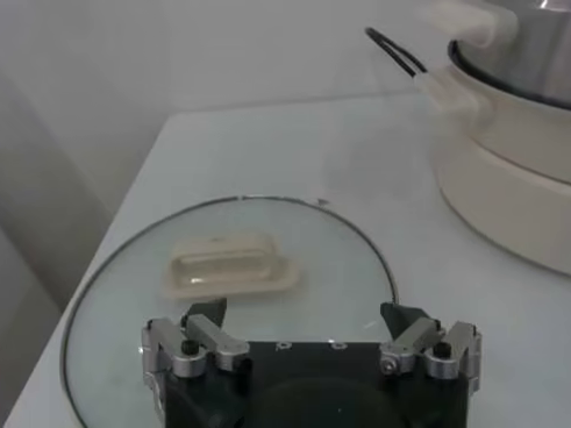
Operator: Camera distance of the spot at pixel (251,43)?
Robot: 58.9 cm
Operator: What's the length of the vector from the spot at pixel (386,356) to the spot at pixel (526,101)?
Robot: 23.7 cm
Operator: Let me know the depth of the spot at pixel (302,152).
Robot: 52.9 cm
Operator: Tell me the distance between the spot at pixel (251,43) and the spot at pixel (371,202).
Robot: 32.9 cm
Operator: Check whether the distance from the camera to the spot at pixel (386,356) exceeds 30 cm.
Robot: no
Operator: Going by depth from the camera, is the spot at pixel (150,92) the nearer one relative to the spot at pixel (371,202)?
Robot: no
